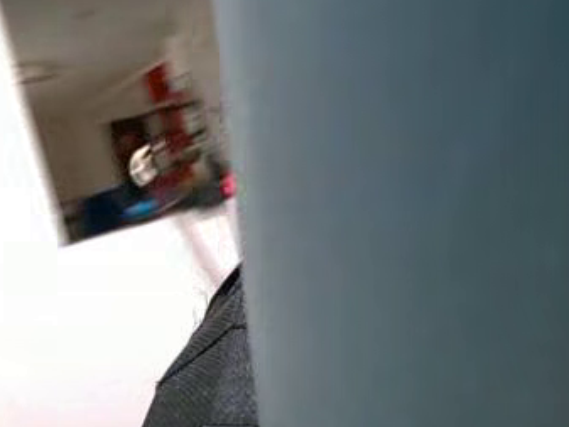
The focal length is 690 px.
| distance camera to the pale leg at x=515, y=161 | 4.6 centimeters |
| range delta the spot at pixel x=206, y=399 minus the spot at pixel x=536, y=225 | 2.5 centimeters |
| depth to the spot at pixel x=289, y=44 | 5.0 centimeters |
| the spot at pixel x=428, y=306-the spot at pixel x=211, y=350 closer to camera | The spot at pixel x=428, y=306 |
